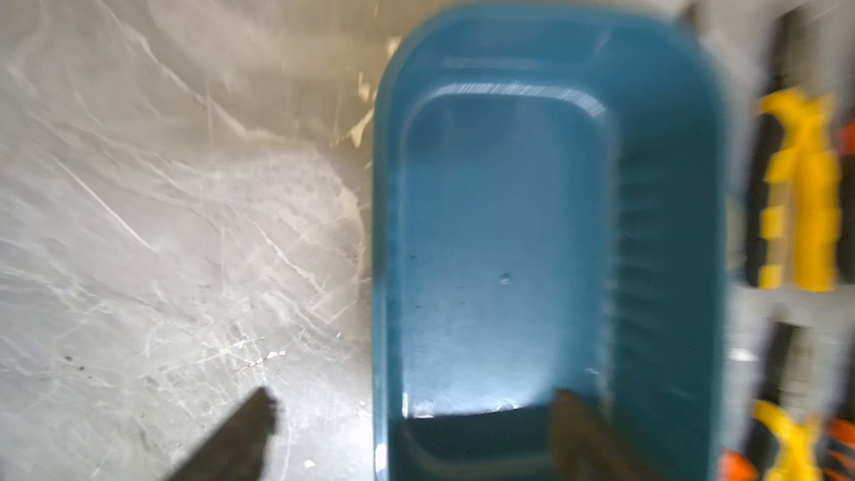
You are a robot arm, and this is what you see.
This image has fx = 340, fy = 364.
[INFO] the pliers at pixel (x=793, y=161) alignment move from the tool axis (cm; use signs: + is left and down): (-25.8, -1.2)
[INFO] approach-axis distance from the jaw tips to the pliers at pixel (x=793, y=161) (cm): 15.7
